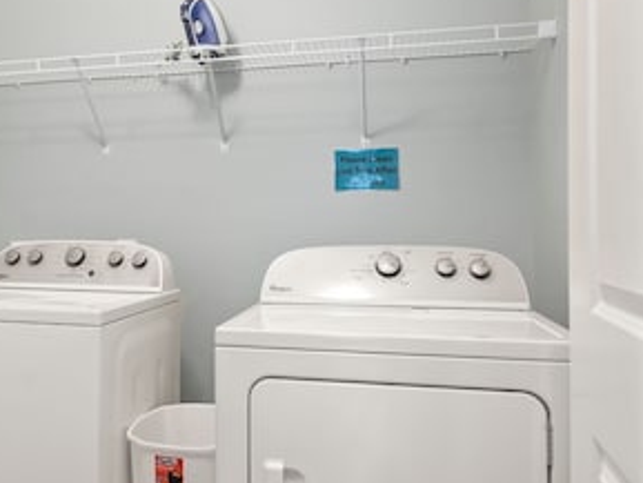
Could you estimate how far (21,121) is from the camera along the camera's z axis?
8.42 ft

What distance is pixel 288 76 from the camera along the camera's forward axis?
2490 millimetres

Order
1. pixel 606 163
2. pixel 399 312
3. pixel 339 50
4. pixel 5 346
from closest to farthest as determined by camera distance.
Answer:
pixel 606 163, pixel 5 346, pixel 399 312, pixel 339 50

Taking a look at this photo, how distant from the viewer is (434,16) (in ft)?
8.12

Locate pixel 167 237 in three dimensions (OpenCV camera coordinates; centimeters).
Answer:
(-62, -2, 254)

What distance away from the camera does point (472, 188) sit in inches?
97.6

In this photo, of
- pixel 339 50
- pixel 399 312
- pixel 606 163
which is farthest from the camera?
pixel 339 50

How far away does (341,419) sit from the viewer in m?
1.44

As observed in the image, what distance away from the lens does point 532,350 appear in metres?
1.43

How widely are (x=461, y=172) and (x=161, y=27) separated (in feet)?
4.24

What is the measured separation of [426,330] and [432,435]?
0.25 meters

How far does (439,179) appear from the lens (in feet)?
8.17

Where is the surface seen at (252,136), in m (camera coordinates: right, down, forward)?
(-0.28, -0.41, 2.51)

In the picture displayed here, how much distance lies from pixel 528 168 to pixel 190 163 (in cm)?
124

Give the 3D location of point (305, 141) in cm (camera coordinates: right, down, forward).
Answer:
(-7, -38, 250)

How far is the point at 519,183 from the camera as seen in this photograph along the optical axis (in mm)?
2464

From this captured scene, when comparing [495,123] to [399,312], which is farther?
[495,123]

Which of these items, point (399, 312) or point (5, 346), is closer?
point (5, 346)

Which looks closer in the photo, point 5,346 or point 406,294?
point 5,346

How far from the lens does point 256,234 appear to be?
2.52 m

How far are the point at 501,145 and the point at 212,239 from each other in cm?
111

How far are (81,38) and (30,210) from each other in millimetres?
758

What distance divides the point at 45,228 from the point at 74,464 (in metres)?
1.27
